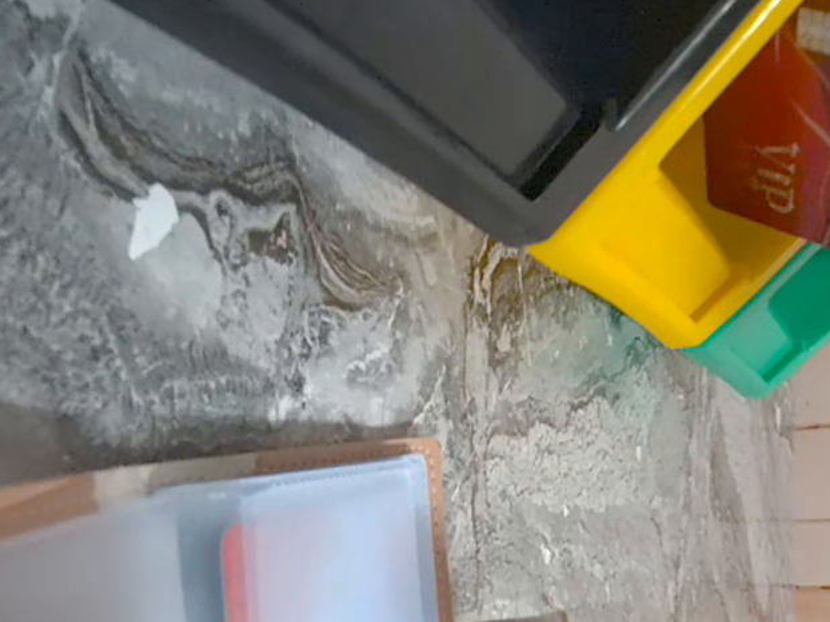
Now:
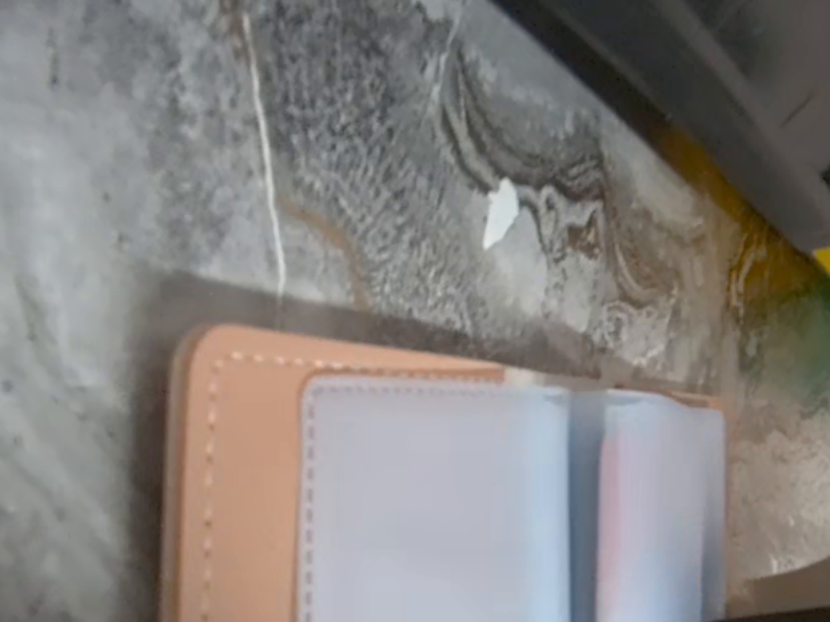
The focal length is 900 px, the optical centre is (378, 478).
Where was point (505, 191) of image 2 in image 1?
[157, 197]
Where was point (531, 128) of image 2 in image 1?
[191, 130]
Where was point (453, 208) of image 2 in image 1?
[82, 218]
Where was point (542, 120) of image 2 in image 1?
[206, 122]
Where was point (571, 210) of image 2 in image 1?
[253, 214]
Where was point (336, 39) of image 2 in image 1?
out of view
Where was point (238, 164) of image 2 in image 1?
out of view
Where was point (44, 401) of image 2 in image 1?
out of view
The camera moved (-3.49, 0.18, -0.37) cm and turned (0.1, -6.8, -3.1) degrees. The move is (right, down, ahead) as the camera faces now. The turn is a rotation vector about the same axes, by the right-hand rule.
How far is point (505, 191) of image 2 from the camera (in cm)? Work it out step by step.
In image 1: (157, 197)
Lens distortion: small, but non-square pixels can throw off triangulation
Depth ~ 14.3 cm
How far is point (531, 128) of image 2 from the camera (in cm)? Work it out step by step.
In image 1: (191, 130)
Lens distortion: small, but non-square pixels can throw off triangulation
Depth ~ 14.9 cm
